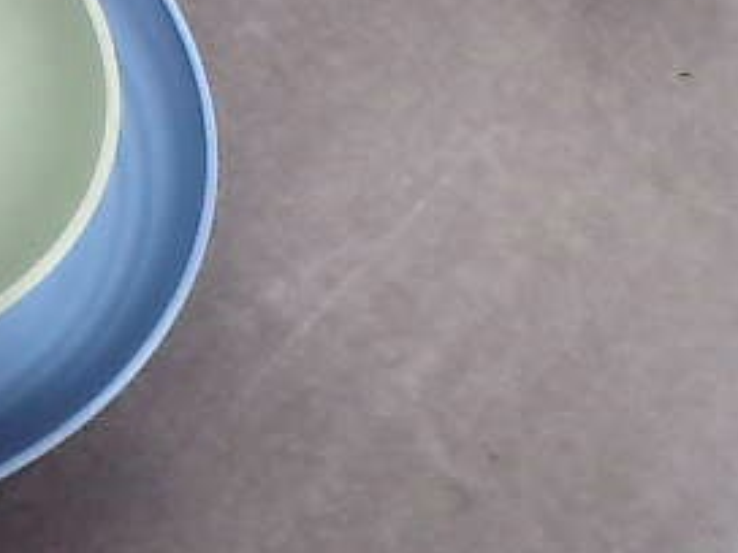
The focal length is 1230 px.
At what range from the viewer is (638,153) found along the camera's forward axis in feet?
1.336

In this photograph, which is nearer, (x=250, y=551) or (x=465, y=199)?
(x=250, y=551)

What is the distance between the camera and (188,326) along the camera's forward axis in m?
0.337

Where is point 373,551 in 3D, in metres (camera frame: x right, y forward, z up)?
(0.001, 0.329, -0.074)

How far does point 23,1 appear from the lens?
0.295 metres

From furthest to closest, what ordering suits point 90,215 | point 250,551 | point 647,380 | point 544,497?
point 647,380, point 544,497, point 250,551, point 90,215

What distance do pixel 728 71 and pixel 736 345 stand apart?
0.106 metres

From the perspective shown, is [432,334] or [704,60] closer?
[432,334]

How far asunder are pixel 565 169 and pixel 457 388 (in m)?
0.087

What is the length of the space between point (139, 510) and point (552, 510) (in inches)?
4.53

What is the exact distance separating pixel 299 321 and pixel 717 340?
5.45 inches

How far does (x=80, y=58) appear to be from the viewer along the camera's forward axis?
288 millimetres

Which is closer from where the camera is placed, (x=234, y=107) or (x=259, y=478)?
(x=259, y=478)

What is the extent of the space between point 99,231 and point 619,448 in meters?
0.165

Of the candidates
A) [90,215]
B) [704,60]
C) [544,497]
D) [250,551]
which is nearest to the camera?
[90,215]

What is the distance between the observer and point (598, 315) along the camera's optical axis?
379 mm

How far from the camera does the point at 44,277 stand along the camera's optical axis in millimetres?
274

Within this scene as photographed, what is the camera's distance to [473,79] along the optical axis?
15.60 inches

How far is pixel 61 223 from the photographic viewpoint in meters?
0.277

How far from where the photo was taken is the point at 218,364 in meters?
0.336

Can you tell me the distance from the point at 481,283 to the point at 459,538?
78 millimetres

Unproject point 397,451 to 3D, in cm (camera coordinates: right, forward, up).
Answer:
(0.8, 34.2, -4.9)

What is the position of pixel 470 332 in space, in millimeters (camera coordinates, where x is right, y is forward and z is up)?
(30, 363, -16)
